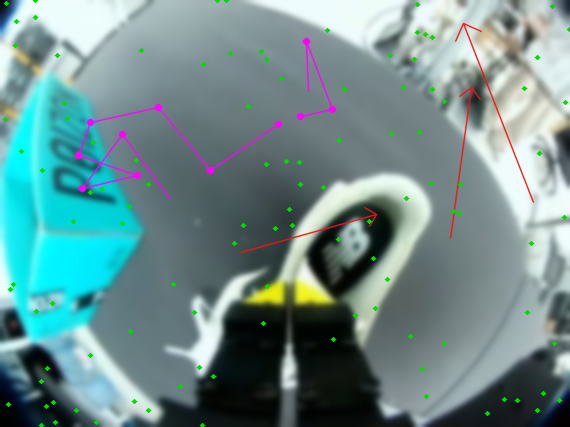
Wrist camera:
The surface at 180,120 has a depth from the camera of 24.9 cm.
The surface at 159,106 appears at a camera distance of 25.5 cm.
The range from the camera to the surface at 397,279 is 21.9 cm.
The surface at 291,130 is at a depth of 23.9 cm.
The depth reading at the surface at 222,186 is 23.7 cm.
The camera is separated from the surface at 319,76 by 24.6 cm.
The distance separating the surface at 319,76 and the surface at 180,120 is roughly 20.1 cm.
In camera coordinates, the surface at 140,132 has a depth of 25.2 cm.
